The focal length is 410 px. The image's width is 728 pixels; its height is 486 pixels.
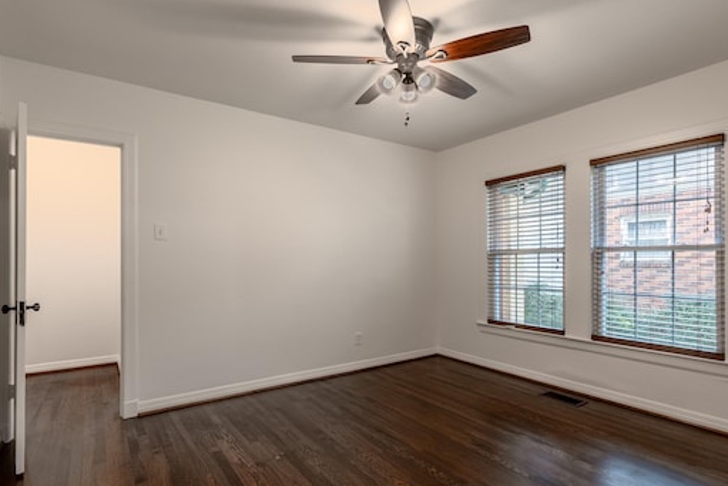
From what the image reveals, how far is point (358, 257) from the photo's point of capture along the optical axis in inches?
173

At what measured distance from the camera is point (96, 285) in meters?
4.58

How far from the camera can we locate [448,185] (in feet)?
16.2

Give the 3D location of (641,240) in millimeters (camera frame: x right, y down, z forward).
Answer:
(2178, -24, 3210)

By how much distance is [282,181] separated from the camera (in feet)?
12.7

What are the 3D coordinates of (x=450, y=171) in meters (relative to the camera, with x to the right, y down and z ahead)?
(1.04, -0.85, 4.89)

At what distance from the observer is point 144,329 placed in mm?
3173

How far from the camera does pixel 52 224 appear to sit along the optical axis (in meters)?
4.35

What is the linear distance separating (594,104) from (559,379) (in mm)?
2434

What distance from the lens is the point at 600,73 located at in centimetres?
290

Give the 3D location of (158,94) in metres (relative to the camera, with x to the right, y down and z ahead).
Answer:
(-1.62, -1.17, 3.25)

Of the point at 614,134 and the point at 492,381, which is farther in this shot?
the point at 492,381

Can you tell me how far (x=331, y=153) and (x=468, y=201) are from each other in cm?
164

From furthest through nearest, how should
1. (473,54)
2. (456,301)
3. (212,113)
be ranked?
(456,301) → (212,113) → (473,54)

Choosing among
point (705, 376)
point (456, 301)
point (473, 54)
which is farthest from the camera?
point (456, 301)

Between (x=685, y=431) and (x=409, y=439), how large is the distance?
6.25 ft

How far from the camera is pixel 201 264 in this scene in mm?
3442

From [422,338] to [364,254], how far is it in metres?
1.31

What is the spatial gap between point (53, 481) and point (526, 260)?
12.9 ft

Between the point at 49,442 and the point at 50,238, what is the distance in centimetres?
245

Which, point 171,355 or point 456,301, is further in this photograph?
point 456,301

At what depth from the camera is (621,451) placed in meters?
2.54
